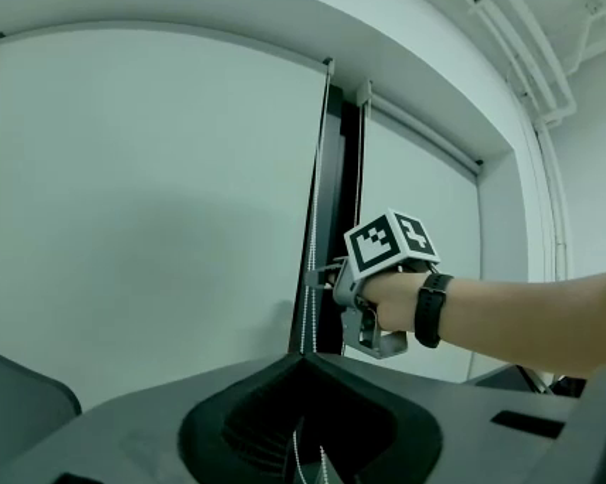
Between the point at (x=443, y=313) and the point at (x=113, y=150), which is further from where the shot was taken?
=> I'd go with the point at (x=113, y=150).
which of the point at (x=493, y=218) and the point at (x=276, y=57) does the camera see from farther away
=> The point at (x=493, y=218) sits farther back.
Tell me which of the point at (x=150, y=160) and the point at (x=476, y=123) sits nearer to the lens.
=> Should be the point at (x=150, y=160).
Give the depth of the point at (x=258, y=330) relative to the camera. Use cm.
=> That's 37.5 centimeters.
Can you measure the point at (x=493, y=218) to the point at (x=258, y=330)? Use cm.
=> About 102.5 centimeters.
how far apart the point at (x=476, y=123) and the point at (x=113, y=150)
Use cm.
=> Straight line: 109.7 centimeters.
